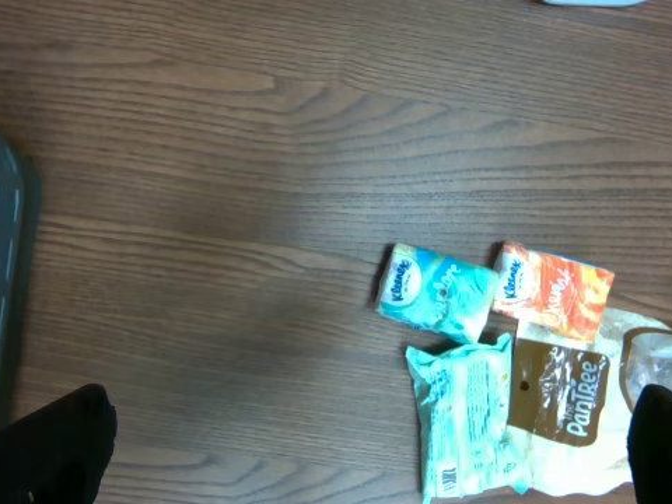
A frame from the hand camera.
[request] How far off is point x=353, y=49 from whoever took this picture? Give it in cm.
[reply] approximately 33.6 centimetres
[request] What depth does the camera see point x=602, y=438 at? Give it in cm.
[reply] approximately 32.6 centimetres
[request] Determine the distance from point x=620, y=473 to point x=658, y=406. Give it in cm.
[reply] approximately 32.7 centimetres
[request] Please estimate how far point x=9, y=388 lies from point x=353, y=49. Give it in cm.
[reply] approximately 35.4 centimetres
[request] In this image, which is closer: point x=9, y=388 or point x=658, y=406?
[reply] point x=658, y=406
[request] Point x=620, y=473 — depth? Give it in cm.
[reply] approximately 33.7 centimetres
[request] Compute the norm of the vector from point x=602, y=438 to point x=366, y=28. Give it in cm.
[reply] approximately 34.8 centimetres
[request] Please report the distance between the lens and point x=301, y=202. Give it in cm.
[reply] approximately 33.8 centimetres
